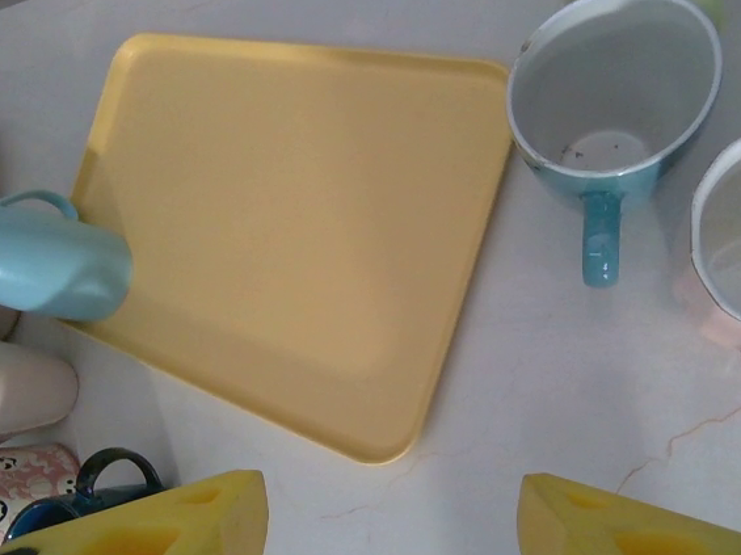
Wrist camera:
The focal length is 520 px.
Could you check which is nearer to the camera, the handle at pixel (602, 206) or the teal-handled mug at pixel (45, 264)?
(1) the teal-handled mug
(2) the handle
2
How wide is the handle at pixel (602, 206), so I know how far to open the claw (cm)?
1.5 cm.
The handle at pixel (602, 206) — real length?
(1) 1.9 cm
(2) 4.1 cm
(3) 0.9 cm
2
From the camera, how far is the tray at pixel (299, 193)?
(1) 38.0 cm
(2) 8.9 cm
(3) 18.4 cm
1
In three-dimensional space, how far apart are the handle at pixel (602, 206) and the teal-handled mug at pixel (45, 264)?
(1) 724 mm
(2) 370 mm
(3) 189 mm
2
